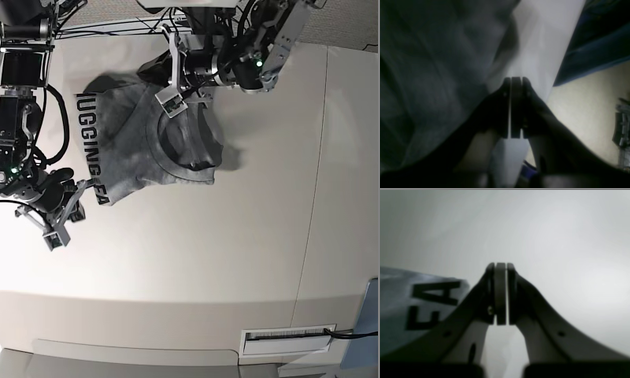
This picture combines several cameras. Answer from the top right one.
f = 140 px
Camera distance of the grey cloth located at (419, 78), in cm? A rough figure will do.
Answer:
About 13 centimetres.
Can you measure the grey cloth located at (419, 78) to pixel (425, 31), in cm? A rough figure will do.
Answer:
Straight line: 5 centimetres.
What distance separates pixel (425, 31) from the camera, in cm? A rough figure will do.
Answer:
Depth: 14 centimetres.
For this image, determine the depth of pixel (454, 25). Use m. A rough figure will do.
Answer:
Estimated at 0.15 metres.
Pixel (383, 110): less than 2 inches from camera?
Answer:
No
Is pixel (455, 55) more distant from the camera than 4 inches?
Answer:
Yes
